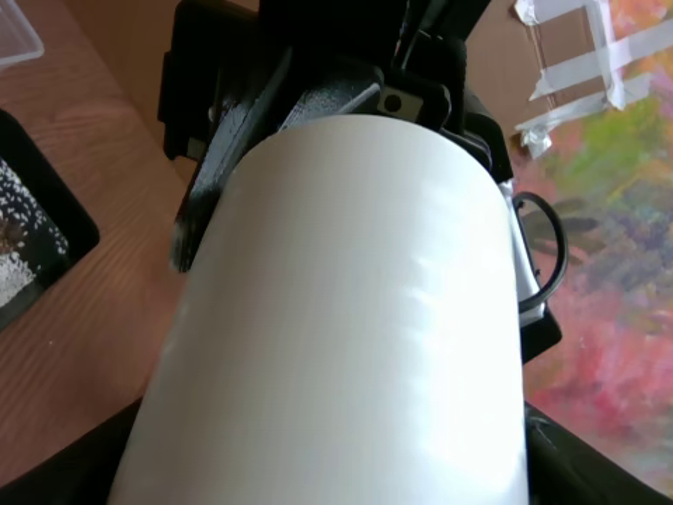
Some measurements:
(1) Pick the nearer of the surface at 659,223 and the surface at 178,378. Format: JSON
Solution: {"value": "surface at 178,378"}
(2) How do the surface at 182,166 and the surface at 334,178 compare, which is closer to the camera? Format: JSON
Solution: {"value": "surface at 334,178"}
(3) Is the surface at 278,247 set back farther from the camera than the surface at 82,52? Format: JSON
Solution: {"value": false}
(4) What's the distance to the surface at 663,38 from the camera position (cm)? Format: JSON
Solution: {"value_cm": 83.4}
